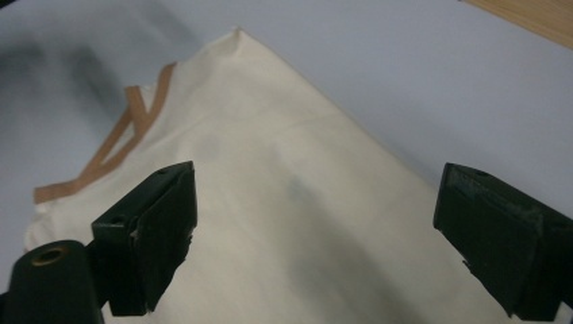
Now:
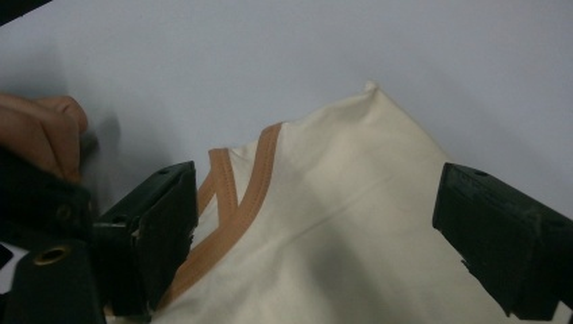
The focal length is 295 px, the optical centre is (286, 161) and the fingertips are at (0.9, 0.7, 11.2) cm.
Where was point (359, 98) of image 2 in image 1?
[227, 35]
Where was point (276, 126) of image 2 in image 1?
[171, 65]
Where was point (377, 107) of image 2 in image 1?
[241, 41]
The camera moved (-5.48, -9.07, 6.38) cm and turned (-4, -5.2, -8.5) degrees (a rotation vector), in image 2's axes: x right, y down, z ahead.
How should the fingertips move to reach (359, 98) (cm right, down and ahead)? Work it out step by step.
Same point in image 1: (227, 35)
Lens distortion: small
Without the rotation = (227, 35) rotated by (4, 5.2, 8.5) degrees = (274, 6)
Shift in y = 6 − 98 = -92 px
Pixels from centre = 6 − 161 = -155 px
Depth = (focal length × move down − pixels from centre × move ahead) ÷ shift = (295 × (-9.07) − (-155) × 6.38) ÷ (-92) = (-2675.65 − (-988.9)) ÷ (-92) = -1686.75 ÷ (-92) = 18.3 cm
Right of the camera = (x − centre x) × depth ÷ focal length = (359 − 286) × 18.3 ÷ 295 = 4.5 cm
Down from the camera = (y − centre y) × depth ÷ focal length = (98 − 161) × 18.3 ÷ 295 = -3.9 cm
From the fingertips = (right, down, depth) − fingertips = (4.5, -3.9, 18.3) − (0.9, 0.7, 11.2) = (3.6, -4.6, 7.1) cm
Is that point where the fingertips would close? no
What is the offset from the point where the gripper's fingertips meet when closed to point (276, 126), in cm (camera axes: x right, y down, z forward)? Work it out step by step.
Same point in image 1: (171, 65)
Lens distortion: small
Without the rotation = (171, 65) rotated by (4, 5.2, 8.5) degrees = (215, 31)
Shift in y = 31 − 126 = -95 px
Pixels from centre = 31 − 161 = -130 px
Depth = (focal length × move down − pixels from centre × move ahead) ÷ shift = (295 × (-9.07) − (-130) × 6.38) ÷ (-95) = (-2675.65 − (-829.4)) ÷ (-95) = -1846.25 ÷ (-95) = 19.4 cm
Right of the camera = (x − centre x) × depth ÷ focal length = (276 − 286) × 19.4 ÷ 295 = -0.7 cm
Down from the camera = (y − centre y) × depth ÷ focal length = (126 − 161) × 19.4 ÷ 295 = -2.3 cm
From the fingertips = (right, down, depth) − fingertips = (-0.7, -2.3, 19.4) − (0.9, 0.7, 11.2) = (-1.6, -3.0, 8.2) cm
Is that point where the fingertips would close? no
